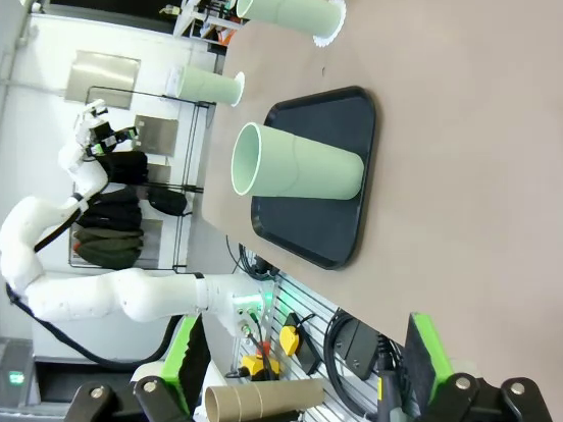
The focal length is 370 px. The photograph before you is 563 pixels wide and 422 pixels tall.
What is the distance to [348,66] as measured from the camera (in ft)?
1.753

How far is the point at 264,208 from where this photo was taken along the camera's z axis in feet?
2.420

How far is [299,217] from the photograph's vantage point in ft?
2.029

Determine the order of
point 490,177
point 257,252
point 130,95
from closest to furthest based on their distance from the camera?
1. point 490,177
2. point 257,252
3. point 130,95

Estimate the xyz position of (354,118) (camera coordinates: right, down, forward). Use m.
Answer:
(0.103, -0.132, 0.509)

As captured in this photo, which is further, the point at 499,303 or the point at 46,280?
the point at 46,280

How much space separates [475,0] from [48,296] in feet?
3.334

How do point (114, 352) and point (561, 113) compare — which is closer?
point (561, 113)

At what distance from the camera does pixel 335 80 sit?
0.562m

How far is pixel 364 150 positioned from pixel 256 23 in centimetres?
61.7

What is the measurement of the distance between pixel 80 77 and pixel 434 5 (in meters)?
4.289

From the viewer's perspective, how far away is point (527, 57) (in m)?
0.276

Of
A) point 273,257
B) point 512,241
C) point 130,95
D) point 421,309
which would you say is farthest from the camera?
point 130,95

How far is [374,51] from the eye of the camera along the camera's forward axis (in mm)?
479

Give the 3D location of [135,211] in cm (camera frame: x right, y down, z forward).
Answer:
(-160.1, 0.1, 383.9)

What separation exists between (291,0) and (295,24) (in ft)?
0.159

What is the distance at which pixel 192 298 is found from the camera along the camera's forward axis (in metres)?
0.922

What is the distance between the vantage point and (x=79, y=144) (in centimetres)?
93.1

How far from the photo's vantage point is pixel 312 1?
1.735ft

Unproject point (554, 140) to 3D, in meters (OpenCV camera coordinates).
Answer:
(0.236, -0.063, 0.256)

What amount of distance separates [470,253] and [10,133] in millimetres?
4633

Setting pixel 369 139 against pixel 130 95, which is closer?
pixel 369 139

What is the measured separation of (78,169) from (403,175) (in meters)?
0.932
